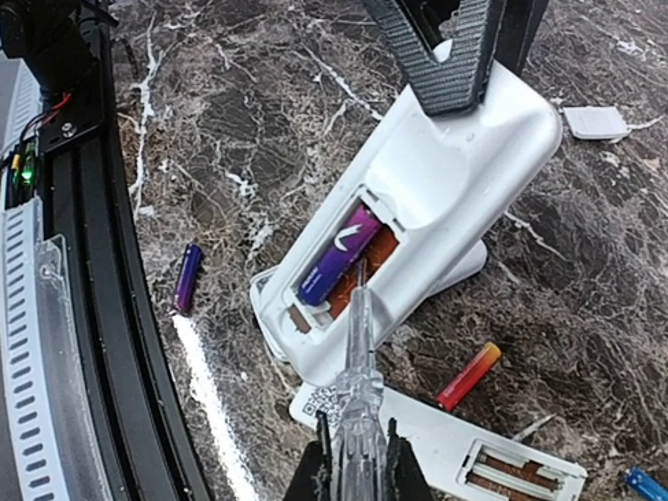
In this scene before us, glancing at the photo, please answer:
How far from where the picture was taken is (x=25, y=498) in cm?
22.2

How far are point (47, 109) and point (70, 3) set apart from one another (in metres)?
0.11

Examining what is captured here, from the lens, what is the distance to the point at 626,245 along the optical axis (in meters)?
0.26

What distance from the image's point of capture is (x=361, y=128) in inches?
13.17

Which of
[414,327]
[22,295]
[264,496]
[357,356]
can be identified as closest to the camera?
[357,356]

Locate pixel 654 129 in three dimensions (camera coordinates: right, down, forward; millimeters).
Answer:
(255, -93, 305)

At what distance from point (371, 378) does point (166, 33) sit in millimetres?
456

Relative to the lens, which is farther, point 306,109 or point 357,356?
point 306,109

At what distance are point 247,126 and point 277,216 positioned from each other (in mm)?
90

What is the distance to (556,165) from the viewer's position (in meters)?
0.30

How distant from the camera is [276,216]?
0.30 m

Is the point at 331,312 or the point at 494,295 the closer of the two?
the point at 331,312

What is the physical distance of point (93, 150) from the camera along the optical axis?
0.36 metres

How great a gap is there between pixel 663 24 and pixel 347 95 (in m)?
0.36

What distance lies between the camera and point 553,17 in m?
0.38

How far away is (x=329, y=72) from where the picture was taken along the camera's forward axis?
37.1 centimetres

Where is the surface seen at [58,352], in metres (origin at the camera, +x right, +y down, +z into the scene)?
(-0.181, 0.069, 0.270)
